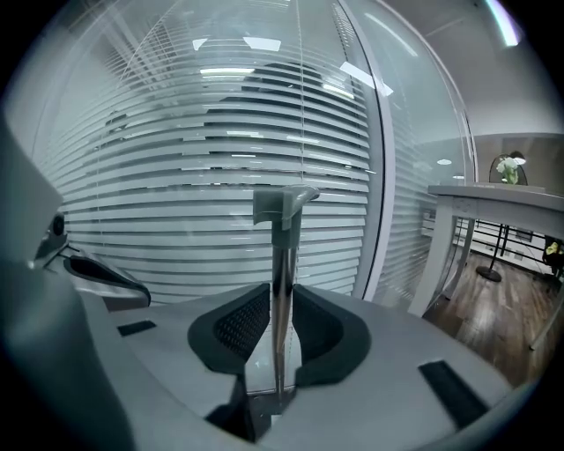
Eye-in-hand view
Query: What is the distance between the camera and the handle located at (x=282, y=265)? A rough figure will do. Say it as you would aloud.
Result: Nine centimetres.
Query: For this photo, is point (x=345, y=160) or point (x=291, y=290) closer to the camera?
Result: Point (x=291, y=290).
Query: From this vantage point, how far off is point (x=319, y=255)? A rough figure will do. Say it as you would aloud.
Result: Twenty-three centimetres.
